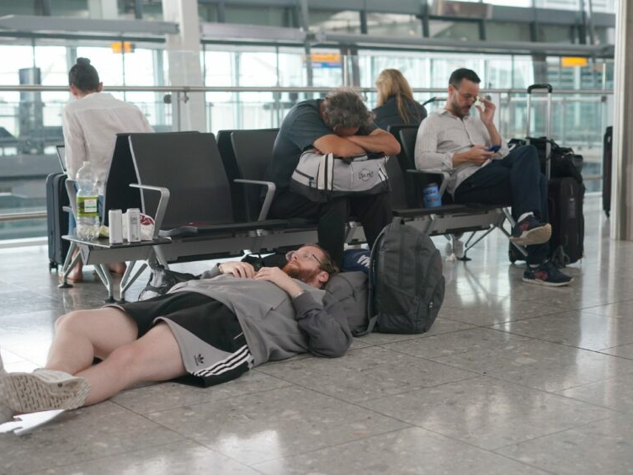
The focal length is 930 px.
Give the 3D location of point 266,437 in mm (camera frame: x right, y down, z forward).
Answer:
(-144, 575, 2683)

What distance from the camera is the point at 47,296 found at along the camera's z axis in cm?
508

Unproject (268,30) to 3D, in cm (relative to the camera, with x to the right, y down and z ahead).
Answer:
(-63, -274, 1238)

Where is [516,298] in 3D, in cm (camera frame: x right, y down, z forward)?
(104, 32, 486)

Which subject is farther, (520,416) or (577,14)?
(577,14)

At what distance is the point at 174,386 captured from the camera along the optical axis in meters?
3.21

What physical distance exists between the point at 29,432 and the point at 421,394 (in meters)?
1.25

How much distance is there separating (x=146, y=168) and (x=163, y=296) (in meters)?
1.57

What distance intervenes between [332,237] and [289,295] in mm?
1343

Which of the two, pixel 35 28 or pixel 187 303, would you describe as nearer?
pixel 187 303

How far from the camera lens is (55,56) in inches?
353

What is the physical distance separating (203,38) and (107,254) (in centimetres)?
803

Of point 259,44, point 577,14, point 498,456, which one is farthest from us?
point 577,14

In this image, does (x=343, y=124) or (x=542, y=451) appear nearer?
(x=542, y=451)

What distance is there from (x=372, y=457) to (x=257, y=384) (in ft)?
2.72

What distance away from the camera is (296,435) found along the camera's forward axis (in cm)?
270

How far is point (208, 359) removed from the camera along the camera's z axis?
3.20m

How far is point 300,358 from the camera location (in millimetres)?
3584

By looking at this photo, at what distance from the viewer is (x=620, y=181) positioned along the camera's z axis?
725cm

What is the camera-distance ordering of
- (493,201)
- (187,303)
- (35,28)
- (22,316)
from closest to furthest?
(187,303) → (22,316) → (493,201) → (35,28)

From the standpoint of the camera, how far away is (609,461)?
2451mm

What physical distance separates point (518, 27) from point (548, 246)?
10.4 meters

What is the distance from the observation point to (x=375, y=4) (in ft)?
44.7
